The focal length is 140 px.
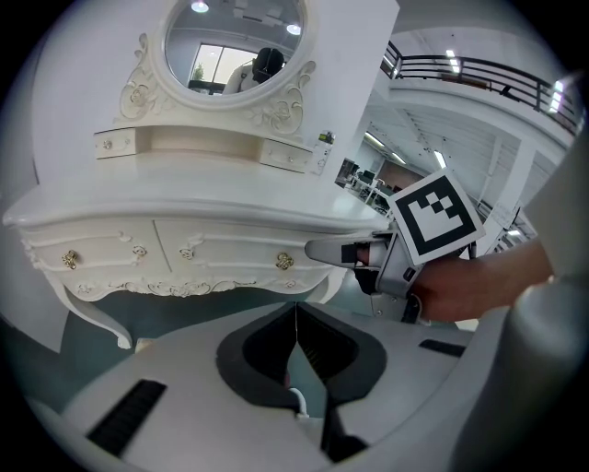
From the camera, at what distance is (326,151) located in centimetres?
49.1

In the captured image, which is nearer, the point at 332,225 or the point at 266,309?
the point at 266,309

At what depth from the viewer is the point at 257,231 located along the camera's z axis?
20.3 cm

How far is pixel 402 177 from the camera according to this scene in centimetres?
435.9

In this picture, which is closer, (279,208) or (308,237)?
(279,208)

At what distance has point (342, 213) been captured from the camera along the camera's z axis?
25.5cm

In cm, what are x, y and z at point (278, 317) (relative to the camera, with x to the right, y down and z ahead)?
(-1.1, 5.1, 8.0)

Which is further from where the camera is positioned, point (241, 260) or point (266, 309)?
point (241, 260)

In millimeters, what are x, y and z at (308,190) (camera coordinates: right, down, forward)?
(31, -108, 314)

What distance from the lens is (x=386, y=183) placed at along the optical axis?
187.73 inches

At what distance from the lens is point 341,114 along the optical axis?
0.473 meters

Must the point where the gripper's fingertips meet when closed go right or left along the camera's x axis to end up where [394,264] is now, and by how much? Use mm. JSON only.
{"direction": "right", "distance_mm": 78}

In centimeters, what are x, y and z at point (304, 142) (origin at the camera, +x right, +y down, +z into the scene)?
(3.5, -38.2, 49.9)

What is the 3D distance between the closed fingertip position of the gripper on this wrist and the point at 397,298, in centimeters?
9.8

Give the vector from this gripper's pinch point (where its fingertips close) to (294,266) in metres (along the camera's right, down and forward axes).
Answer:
(-0.011, 0.006, 0.161)

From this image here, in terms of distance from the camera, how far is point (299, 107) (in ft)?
1.296

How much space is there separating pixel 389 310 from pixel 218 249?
0.801 ft

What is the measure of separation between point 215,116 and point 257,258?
1.562 feet

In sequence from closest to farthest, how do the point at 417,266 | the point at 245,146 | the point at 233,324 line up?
the point at 233,324 → the point at 417,266 → the point at 245,146

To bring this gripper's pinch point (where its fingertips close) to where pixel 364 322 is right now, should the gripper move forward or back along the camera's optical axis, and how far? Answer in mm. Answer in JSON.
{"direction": "back", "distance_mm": 41}

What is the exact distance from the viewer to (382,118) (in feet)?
9.364

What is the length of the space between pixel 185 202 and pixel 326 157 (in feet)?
1.721

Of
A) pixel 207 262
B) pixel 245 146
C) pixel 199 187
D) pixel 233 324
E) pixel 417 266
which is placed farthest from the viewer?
pixel 245 146

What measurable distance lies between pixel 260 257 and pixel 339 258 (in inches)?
5.41

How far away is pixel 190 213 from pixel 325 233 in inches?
8.03

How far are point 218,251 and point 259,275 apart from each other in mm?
95

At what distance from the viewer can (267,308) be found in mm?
94
